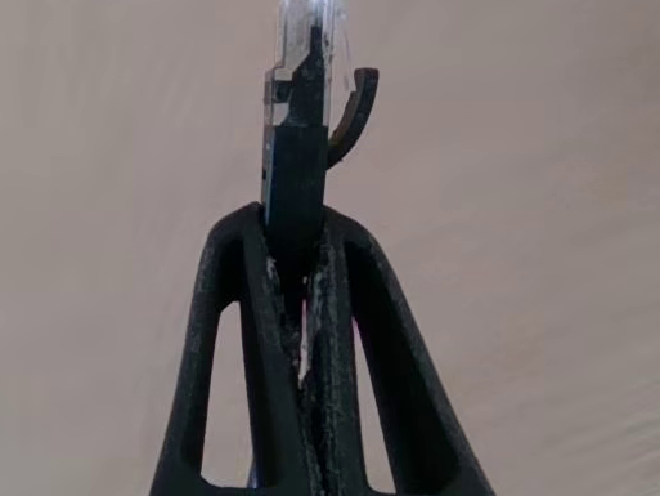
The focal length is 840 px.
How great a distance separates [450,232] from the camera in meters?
0.223

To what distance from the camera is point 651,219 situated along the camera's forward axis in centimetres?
23.9

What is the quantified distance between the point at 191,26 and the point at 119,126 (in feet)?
0.100

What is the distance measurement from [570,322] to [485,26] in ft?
0.265

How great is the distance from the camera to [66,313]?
0.639ft

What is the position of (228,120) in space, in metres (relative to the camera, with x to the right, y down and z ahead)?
(-0.026, -0.031, 0.207)

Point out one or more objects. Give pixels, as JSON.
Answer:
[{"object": "ethernet cable", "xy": [306, 56]}]

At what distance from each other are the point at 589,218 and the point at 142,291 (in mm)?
120

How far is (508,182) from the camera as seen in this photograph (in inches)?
8.96

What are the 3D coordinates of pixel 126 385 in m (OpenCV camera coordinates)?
(-0.050, 0.033, 0.198)

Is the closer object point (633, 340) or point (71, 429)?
point (71, 429)

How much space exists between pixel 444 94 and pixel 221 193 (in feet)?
0.209

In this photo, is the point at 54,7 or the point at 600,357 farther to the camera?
the point at 600,357

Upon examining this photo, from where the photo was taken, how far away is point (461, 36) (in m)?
0.225

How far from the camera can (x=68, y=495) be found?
0.635 ft

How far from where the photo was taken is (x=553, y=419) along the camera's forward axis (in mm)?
229

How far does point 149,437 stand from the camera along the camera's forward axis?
0.656 ft

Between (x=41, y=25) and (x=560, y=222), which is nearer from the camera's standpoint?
(x=41, y=25)
